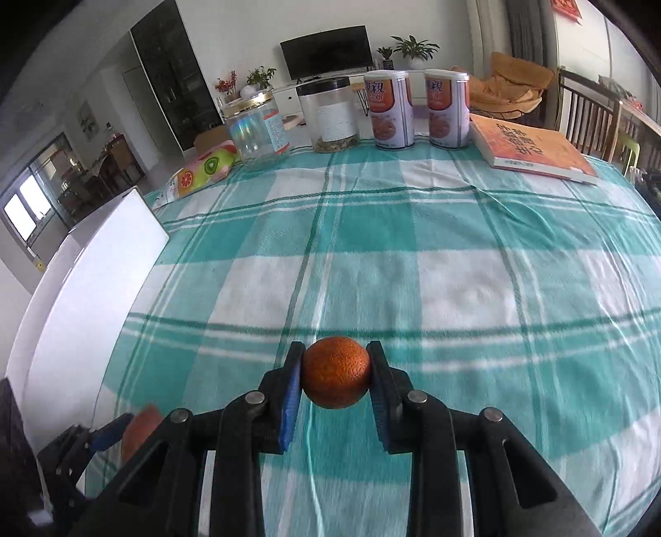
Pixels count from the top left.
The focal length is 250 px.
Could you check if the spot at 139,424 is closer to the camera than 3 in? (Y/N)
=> N
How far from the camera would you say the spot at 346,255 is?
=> 21.5 cm
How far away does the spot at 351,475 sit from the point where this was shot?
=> 11.4 cm
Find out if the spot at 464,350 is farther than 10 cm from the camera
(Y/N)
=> Y
